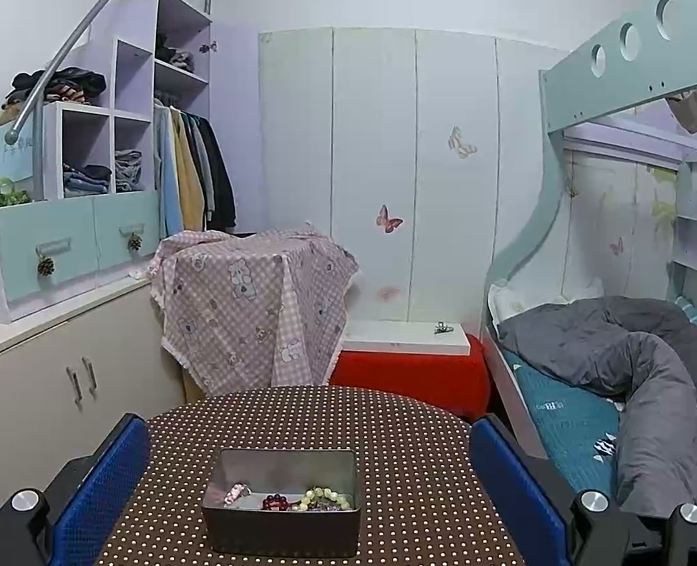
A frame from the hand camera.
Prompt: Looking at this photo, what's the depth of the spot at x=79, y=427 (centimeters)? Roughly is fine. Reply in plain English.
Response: The distance between the lens and the spot at x=79, y=427 is 84 centimeters.

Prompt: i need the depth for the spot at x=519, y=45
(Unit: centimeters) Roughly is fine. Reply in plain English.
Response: The spot at x=519, y=45 lies at roughly 159 centimeters from the camera.

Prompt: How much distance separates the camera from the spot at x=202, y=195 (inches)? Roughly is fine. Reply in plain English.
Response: The spot at x=202, y=195 appears at a camera distance of 62 inches.

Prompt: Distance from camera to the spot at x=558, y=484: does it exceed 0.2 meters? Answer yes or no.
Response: no

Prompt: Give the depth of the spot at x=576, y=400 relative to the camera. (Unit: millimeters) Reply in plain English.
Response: Seen from the camera, the spot at x=576, y=400 lies at a depth of 1084 millimeters.

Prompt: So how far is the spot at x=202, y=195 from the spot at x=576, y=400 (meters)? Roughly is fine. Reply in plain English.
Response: The direct distance between the spot at x=202, y=195 and the spot at x=576, y=400 works out to 1.59 meters.

